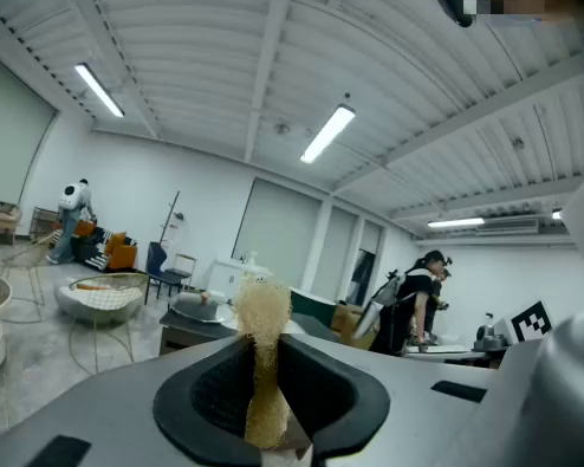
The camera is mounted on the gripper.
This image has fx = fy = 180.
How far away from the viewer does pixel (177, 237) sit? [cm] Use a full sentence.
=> Along the camera's viewing axis, pixel (177, 237) is 294cm out.
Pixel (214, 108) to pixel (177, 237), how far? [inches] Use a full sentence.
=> A straight line from pixel (214, 108) to pixel (177, 237) would be 91in long.
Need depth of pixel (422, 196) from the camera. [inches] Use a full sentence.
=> The range from the camera to pixel (422, 196) is 128in.
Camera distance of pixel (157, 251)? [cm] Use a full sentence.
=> Measured from the camera, pixel (157, 251) is 196cm away.
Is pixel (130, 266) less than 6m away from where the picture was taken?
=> Yes.
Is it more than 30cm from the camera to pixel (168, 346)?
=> Yes.
